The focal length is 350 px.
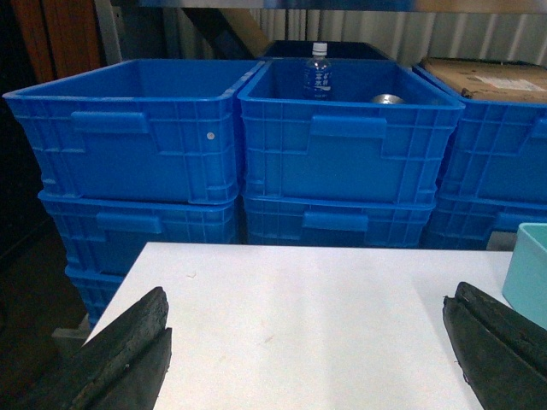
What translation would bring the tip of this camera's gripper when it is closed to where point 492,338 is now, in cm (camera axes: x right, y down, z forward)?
(4.3, 0.8, -1.6)

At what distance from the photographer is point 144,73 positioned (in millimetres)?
809

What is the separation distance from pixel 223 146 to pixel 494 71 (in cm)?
66.0

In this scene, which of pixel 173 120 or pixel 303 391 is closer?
pixel 303 391

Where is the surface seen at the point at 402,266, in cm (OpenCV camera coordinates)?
(17.5, 7.7, 49.8)

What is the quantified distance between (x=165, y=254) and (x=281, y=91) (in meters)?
0.519

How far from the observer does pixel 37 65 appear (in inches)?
32.62

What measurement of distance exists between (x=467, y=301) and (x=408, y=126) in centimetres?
43.2

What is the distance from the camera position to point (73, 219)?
0.562 meters

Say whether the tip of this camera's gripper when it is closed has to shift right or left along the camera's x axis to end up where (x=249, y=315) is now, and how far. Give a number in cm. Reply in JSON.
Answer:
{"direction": "left", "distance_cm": 4.7}

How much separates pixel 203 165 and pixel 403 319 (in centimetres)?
33.5

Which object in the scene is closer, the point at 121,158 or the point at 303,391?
the point at 303,391

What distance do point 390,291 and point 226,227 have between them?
26.4cm

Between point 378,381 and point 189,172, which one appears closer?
point 378,381

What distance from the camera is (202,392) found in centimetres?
33.4

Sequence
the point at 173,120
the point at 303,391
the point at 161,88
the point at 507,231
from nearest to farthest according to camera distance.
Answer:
1. the point at 303,391
2. the point at 173,120
3. the point at 507,231
4. the point at 161,88

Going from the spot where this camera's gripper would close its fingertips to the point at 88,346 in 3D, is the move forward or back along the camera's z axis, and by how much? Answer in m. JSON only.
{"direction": "back", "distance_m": 0.026}

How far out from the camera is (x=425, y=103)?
59.3 centimetres

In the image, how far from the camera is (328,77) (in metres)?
0.756

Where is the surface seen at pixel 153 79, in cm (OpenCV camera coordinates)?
(-30.1, -31.9, 81.6)

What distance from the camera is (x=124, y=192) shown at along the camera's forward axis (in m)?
0.532

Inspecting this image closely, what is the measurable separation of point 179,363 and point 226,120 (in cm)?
31.0

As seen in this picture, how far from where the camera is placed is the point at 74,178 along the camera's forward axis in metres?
0.528

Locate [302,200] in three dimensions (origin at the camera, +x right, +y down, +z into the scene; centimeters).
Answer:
(3.4, -2.2, 55.4)

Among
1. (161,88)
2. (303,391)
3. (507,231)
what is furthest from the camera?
(161,88)

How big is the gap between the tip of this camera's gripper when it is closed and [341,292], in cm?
37.0

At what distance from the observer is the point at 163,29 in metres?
1.044
